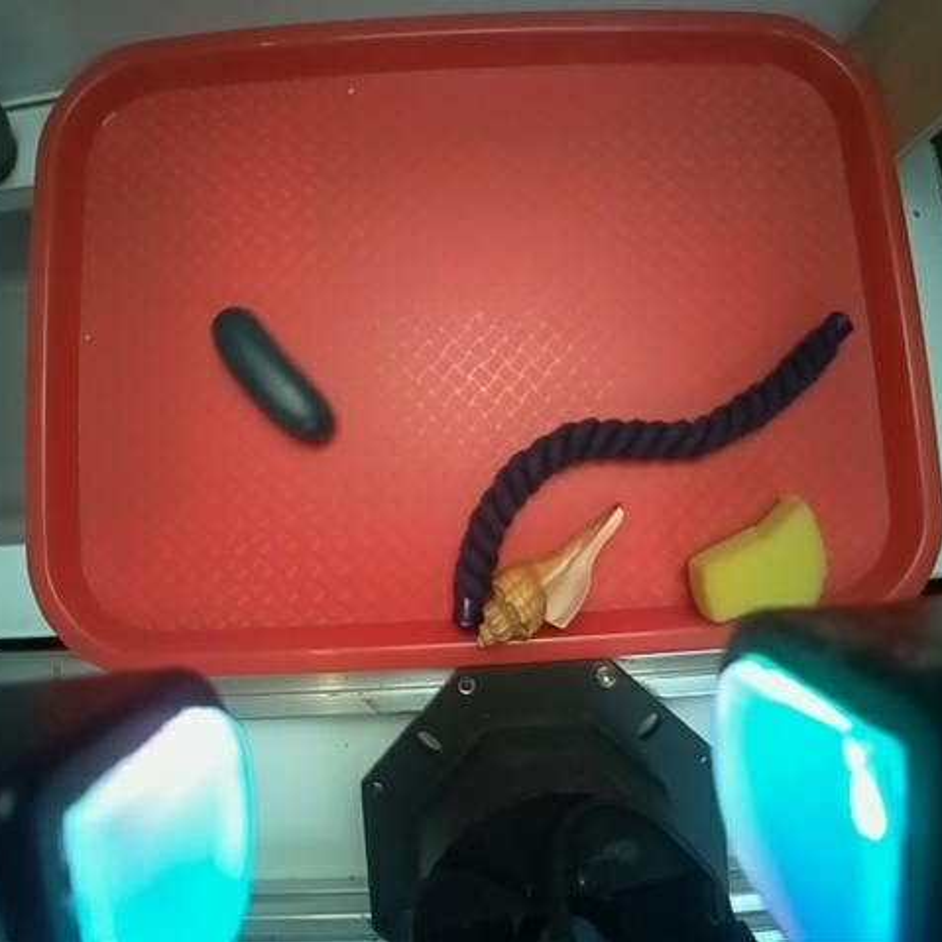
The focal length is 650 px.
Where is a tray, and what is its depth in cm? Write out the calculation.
Location: (59, 353)
Edge pixels: (27, 368), (917, 313)
Apparent span = sqrt((917 - 27)^2 + (368 - 313)^2) = 892 px
Actual span ≈ 40.8 cm
Depth = focal length * actual span / apparent span = 650 * 40.8 / 892 = 29.7 cm
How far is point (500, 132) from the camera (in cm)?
31.0
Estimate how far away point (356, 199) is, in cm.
30.6
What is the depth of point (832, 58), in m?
0.304
